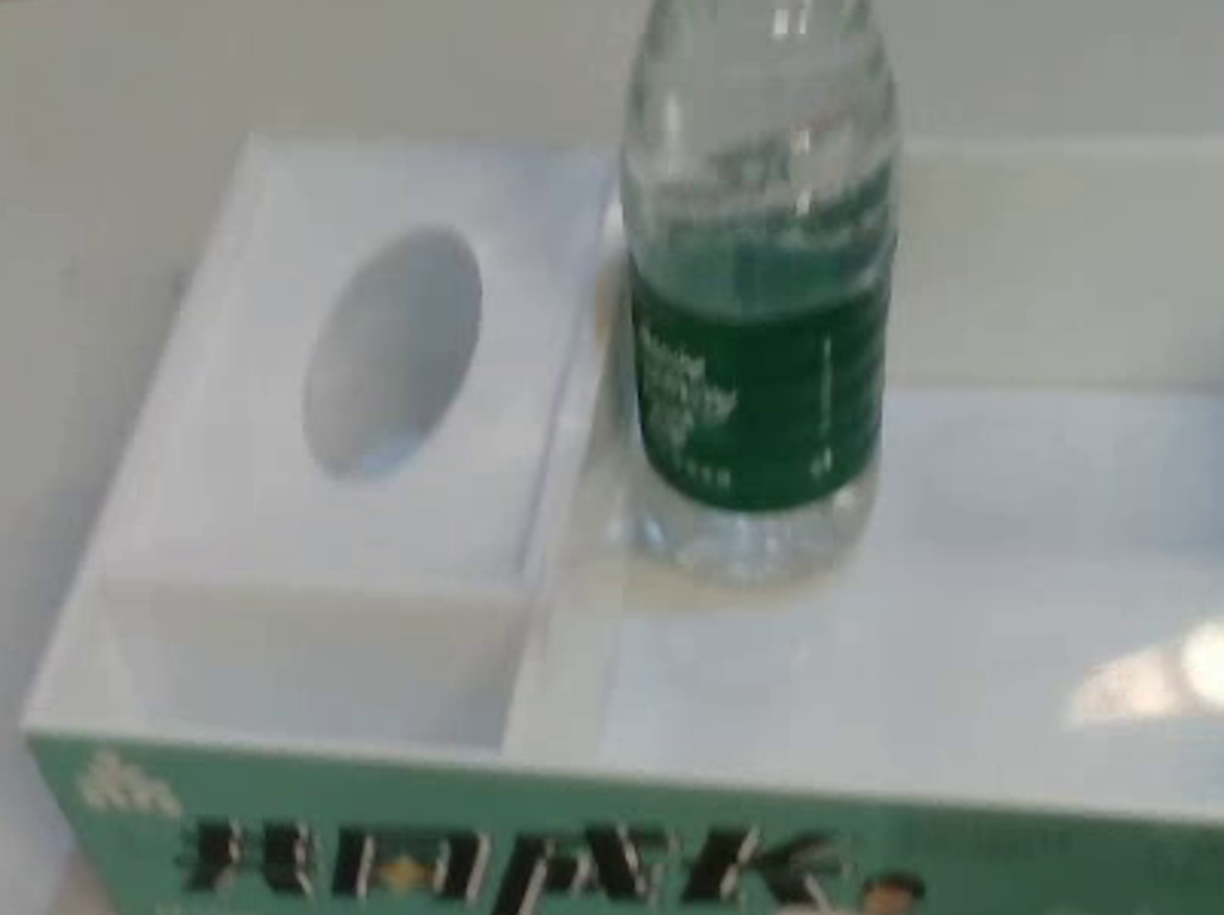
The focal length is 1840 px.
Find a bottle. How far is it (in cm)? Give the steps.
Location: (761, 144)
Edges: (633, 283), (889, 283)
Size in pixels = 889 - 633 = 256 px
Physical size ≈ 5.7 cm
Distance = focal length × physical size / size in pixels = 1840 × 5.7 / 256 = 41.0 cm
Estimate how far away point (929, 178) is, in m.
0.464
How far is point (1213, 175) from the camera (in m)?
0.451
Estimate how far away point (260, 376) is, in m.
0.445
